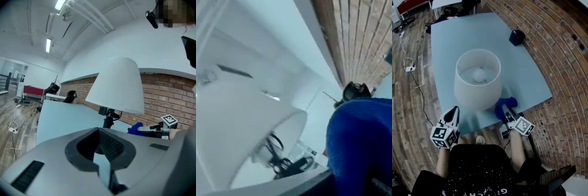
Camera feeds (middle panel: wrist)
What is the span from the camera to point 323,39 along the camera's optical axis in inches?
46.24

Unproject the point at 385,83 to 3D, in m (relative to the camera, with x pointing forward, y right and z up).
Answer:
(0.790, 0.643, 0.116)

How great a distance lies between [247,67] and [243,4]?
1.70m

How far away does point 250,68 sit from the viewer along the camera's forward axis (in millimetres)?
3369

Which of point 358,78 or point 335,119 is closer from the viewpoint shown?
point 335,119

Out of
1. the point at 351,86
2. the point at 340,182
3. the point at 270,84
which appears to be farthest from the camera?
the point at 270,84

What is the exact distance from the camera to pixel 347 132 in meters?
0.09

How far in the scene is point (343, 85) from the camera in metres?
3.93

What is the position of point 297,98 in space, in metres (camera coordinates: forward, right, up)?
(5.293, 0.112, -0.016)

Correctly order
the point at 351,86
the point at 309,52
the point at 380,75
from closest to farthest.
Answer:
the point at 380,75, the point at 351,86, the point at 309,52

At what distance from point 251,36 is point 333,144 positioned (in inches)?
118.23

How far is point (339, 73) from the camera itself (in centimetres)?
258.6

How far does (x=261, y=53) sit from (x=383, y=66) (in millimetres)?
2884

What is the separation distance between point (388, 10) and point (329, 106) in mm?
4582

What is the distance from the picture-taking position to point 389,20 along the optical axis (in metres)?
0.43

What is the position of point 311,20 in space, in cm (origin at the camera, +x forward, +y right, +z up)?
(87.0, 8.6, 54.0)

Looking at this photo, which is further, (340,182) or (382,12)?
(382,12)

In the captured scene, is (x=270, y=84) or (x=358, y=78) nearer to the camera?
(x=358, y=78)

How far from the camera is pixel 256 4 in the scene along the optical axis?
4.072 ft

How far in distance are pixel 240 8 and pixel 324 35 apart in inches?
67.87

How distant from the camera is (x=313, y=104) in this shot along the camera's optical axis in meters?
5.05

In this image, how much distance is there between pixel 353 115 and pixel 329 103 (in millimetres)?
4907

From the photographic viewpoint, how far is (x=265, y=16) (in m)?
1.48
